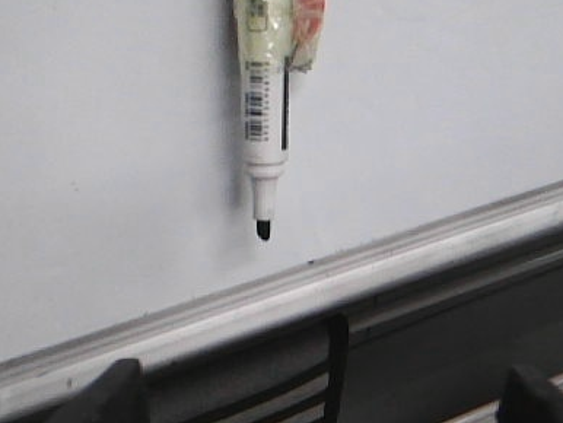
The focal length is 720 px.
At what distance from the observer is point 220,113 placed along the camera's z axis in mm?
235

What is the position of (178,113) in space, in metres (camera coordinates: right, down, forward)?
(-0.032, -0.031, 0.230)

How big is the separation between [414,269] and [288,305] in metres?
0.051

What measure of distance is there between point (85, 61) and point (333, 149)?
0.284 feet

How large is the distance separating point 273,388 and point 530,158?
0.189 m

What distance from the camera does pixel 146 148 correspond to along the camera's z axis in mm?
231

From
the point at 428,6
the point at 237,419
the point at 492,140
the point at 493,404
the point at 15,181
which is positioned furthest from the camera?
the point at 493,404

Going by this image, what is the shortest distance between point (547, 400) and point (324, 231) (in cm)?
16.4

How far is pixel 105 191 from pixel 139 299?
40 mm

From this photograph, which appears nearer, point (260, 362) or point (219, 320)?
point (219, 320)

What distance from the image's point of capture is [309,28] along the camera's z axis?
221 millimetres

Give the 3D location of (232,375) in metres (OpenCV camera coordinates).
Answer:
(-0.025, 0.083, 0.367)

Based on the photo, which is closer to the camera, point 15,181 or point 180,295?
point 15,181

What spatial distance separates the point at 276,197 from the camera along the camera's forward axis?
0.750 ft

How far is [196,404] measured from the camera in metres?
0.370

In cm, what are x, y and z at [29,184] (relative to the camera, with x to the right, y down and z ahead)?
(-7.5, -0.8, 22.3)

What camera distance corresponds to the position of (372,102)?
0.251 meters

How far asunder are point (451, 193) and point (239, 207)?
3.31 inches

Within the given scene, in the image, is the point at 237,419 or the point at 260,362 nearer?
the point at 260,362

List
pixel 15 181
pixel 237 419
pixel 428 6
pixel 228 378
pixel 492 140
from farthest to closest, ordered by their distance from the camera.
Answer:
1. pixel 237 419
2. pixel 228 378
3. pixel 492 140
4. pixel 428 6
5. pixel 15 181

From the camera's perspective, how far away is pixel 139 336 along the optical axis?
0.815 feet

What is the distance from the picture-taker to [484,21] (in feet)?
0.838

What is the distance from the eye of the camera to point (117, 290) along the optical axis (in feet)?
0.794
